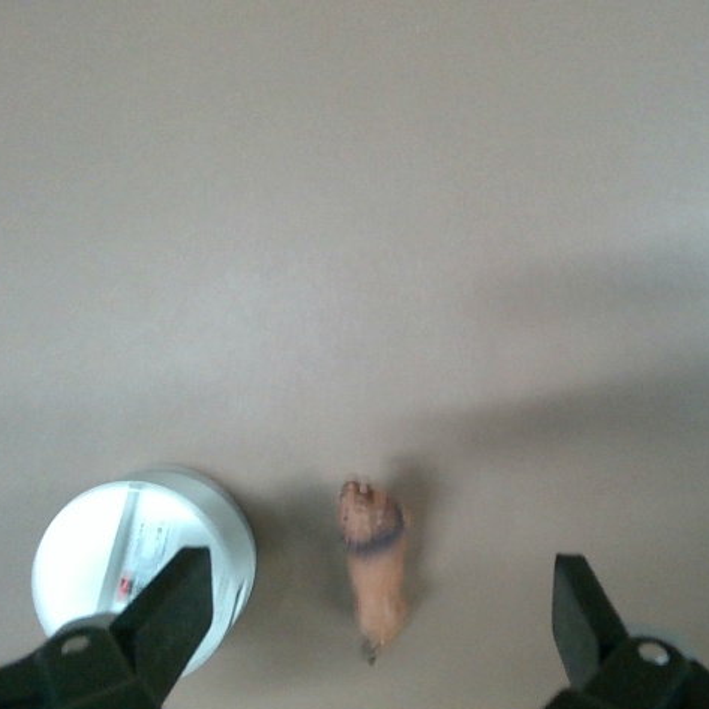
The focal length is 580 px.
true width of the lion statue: 1.2 inches
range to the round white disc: 12.4 inches
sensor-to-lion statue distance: 11.6 inches
